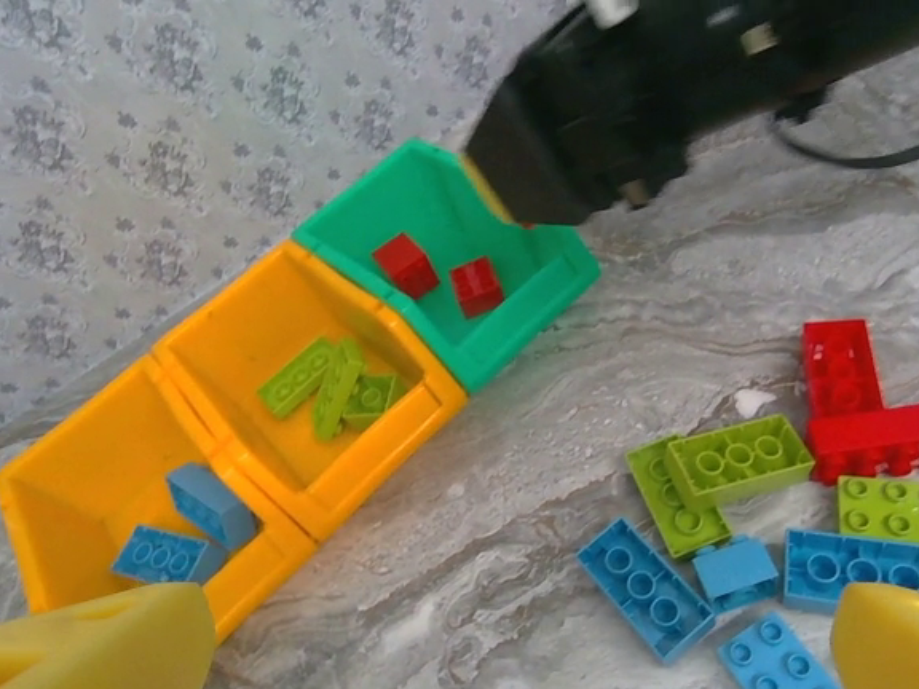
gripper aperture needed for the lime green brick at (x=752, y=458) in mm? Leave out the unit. 35
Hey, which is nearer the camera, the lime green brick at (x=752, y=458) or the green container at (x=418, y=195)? lime green brick
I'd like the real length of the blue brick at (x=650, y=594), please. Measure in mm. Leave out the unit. 65
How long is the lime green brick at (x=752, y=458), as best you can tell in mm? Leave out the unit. 68
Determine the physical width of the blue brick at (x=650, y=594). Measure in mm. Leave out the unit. 31
